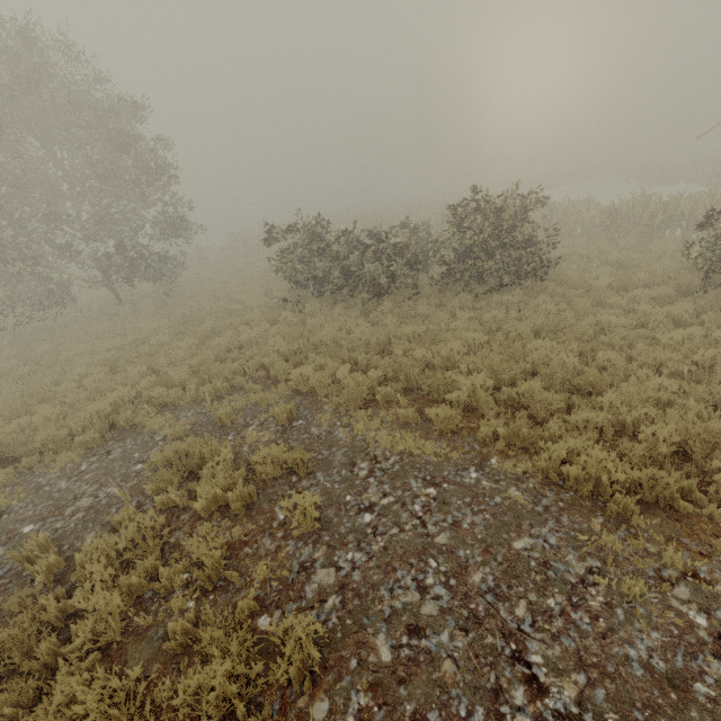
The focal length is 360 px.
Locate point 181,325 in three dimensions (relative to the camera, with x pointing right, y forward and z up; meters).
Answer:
(-7.52, 15.18, 1.49)

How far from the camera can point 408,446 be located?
6.46 m

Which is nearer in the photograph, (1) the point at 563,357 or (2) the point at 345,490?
(2) the point at 345,490

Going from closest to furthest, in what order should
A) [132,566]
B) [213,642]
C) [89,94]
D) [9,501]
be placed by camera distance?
[213,642] < [132,566] < [9,501] < [89,94]

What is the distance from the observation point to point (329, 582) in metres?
4.50

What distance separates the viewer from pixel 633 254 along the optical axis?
13.5m

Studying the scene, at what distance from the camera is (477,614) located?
3928mm

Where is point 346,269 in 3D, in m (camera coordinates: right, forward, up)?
(-0.56, 14.27, 3.59)

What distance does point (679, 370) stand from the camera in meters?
6.95

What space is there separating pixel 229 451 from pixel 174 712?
12.7 ft

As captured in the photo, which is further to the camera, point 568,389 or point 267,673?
point 568,389

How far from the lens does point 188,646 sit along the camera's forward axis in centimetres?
410

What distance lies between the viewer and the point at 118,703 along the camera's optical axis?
3586 mm

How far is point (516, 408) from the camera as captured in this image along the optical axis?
7.05m

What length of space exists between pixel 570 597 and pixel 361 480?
313 cm

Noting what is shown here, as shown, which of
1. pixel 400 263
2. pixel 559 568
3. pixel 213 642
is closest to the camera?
pixel 213 642

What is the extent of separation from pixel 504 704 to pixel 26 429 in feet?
34.6

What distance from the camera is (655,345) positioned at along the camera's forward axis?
8172 millimetres

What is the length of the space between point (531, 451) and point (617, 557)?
1.92 meters

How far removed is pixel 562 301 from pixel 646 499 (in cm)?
751

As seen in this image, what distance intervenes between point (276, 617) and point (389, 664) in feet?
4.59

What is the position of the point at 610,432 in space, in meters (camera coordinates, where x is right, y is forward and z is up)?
(4.04, 5.84, -1.16)

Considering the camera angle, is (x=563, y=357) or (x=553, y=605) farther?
(x=563, y=357)
